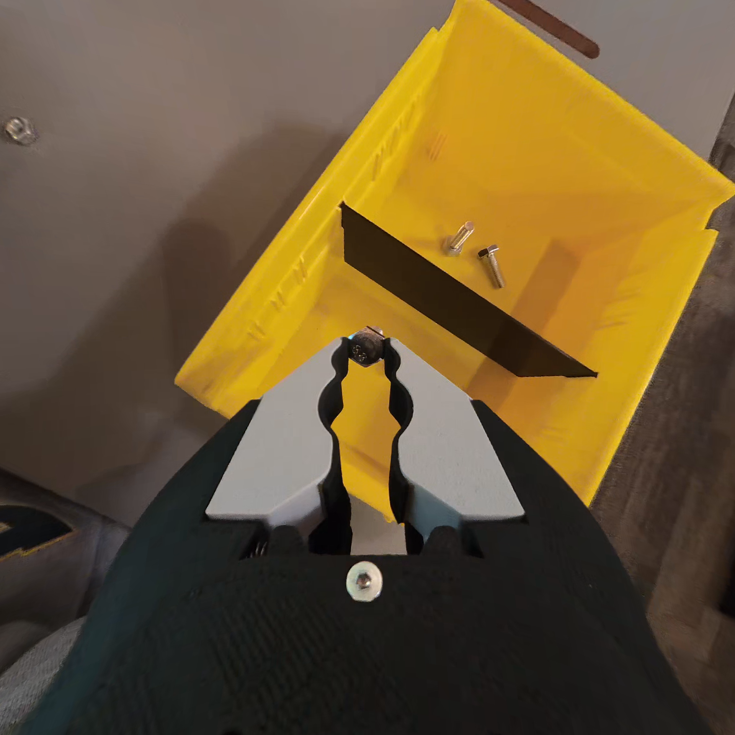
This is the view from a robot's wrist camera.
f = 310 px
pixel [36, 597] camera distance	209mm.
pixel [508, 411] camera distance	257mm.
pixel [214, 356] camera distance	157mm.
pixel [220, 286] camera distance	255mm.
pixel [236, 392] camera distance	207mm.
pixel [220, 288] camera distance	254mm.
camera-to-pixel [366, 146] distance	178mm.
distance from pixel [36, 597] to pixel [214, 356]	224mm.
